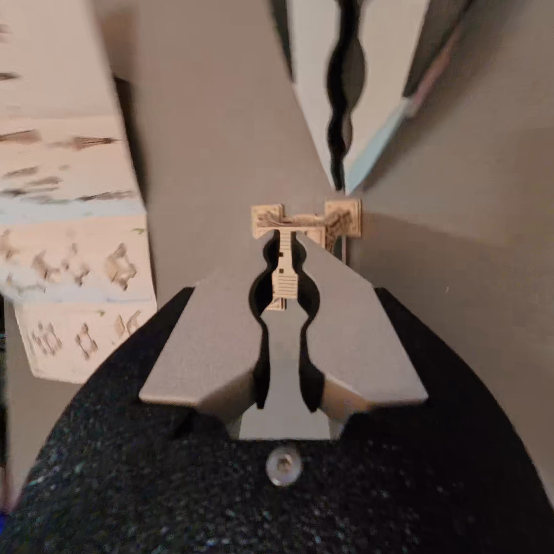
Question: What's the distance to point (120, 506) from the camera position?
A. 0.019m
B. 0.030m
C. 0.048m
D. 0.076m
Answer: C.

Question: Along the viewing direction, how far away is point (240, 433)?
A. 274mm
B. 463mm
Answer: A.

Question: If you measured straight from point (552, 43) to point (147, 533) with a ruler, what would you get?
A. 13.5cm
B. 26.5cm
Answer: B.

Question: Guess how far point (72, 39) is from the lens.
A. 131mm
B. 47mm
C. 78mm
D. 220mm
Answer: D.

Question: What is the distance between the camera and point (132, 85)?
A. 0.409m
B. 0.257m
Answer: B.

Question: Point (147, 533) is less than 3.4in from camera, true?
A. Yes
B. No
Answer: A.

